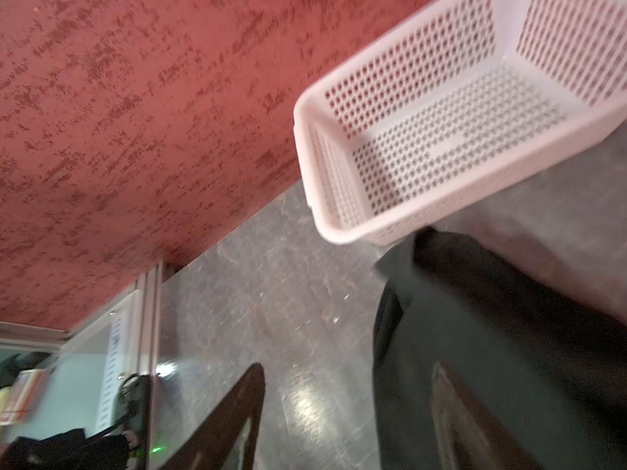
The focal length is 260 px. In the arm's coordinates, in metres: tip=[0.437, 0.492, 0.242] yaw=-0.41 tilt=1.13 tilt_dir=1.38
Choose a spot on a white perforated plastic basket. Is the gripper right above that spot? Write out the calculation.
White perforated plastic basket: at (493, 87)
Spot straight below the gripper: (433, 407)
Error right in the picture ≈ 0.162 m
Error up in the picture ≈ 0.359 m
Picture right, in the arm's axes = (cos(yaw), sin(yaw)) = (cos(-0.41), sin(-0.41)) = (0.917, -0.399)
Picture up, in the arm's axes = (-sin(yaw), cos(yaw)) = (0.399, 0.917)
Move = error right × picture right + error up × picture up = 0.162 × (0.917, -0.399) + 0.359 × (0.399, 0.917) = (0.292, 0.265) m
New position = tip + move = (0.437, 0.492) + (0.292, 0.265) = (0.729, 0.757) m
Distance to move = √(0.292² + 0.265²) = 0.394 m
Lined up (within 0.02 m)? 0.394 ≥ 0.02, so no
